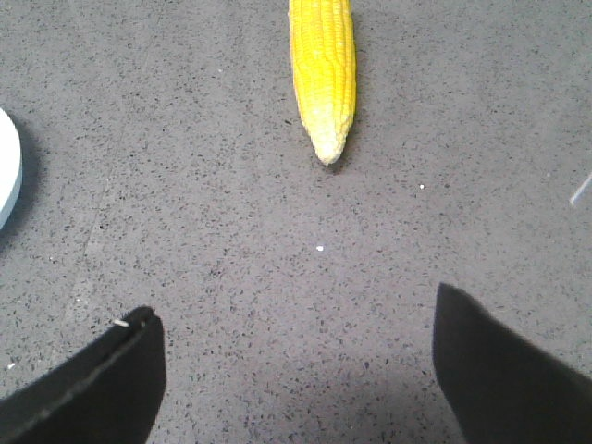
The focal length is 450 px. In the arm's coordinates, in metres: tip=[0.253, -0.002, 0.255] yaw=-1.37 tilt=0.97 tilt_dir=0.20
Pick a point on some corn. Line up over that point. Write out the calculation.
Corn: at (321, 27)
Going straight down, the gripper lands at: (309, 435)
Offset right in the picture ≈ 0.019 m
Offset up in the picture ≈ 0.268 m
Picture right, in the arm's axes = (cos(yaw), sin(yaw)) = (cos(-1.37), sin(-1.37)) = (0.199, -0.980)
Picture up, in the arm's axes = (-sin(yaw), cos(yaw)) = (0.980, 0.199)
Move = offset right × picture right + offset up × picture up = 0.019 × (0.199, -0.980) + 0.268 × (0.980, 0.199) = (0.266, 0.035) m
Target = tip + move = (0.253, -0.002) + (0.266, 0.035) = (0.519, 0.033) m
Length of the move = √(0.266² + 0.035²) = 0.268 m
Lined up already (within 0.02 m)? 0.268 ≥ 0.02, so no
